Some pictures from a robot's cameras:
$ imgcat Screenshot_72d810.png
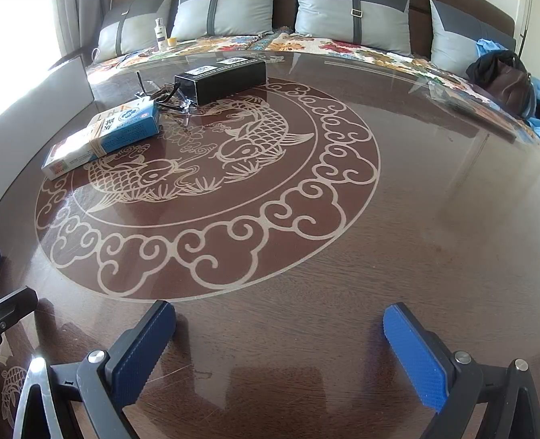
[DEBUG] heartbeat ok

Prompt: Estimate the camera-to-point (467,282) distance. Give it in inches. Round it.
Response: Its depth is about 5 inches.

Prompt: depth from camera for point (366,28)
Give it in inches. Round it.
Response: Roughly 31 inches from the viewpoint.

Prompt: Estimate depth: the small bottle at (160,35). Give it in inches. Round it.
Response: 32 inches.

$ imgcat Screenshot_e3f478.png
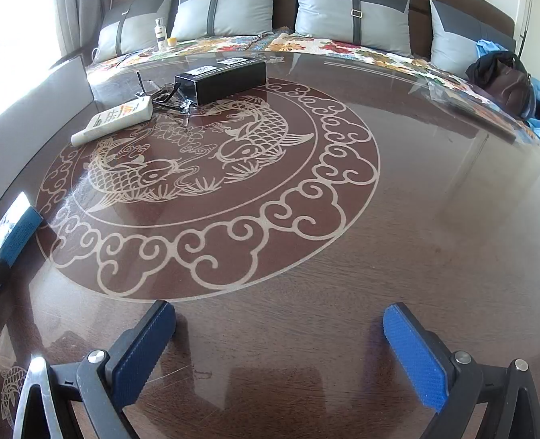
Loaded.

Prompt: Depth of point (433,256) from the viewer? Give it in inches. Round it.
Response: Around 5 inches.

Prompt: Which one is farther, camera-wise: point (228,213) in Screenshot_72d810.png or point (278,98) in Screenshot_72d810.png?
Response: I think point (278,98) in Screenshot_72d810.png.

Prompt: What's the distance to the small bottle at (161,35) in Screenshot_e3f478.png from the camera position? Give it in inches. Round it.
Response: I'd say 32 inches.

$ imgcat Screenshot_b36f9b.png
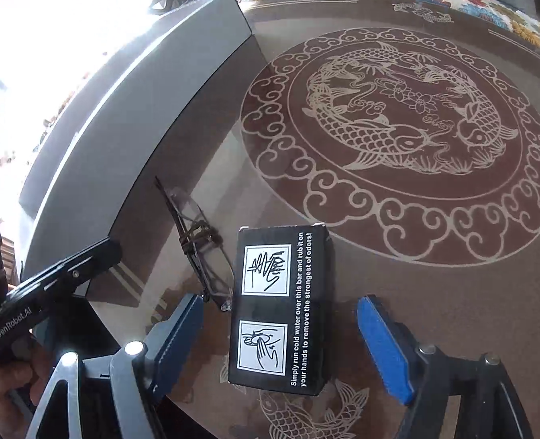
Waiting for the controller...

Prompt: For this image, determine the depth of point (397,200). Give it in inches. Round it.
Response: Its depth is about 7 inches.

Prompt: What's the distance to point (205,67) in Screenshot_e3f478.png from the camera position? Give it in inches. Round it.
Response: Approximately 10 inches.

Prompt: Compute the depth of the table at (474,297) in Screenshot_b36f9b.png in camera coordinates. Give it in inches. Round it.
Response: I'd estimate 5 inches.

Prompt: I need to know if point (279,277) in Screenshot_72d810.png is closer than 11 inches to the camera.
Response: Yes.

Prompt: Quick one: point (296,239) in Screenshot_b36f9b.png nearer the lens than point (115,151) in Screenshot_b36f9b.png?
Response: Yes.

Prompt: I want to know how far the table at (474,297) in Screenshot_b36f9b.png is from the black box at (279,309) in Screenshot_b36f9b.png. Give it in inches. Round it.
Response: Close to 5 inches.

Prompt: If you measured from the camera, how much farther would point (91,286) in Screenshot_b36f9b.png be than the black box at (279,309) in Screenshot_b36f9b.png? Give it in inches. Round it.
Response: About 5 inches.

